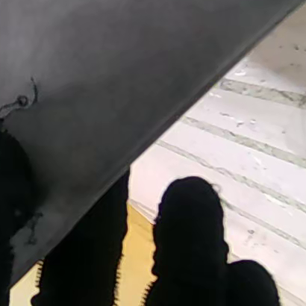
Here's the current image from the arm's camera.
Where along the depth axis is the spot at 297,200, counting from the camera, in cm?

Around 27.6cm

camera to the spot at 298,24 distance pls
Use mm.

Around 184mm

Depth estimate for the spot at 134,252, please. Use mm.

Around 546mm

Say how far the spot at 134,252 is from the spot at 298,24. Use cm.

Around 41.0cm

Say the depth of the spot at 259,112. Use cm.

Around 23.9cm

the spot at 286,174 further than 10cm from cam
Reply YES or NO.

YES

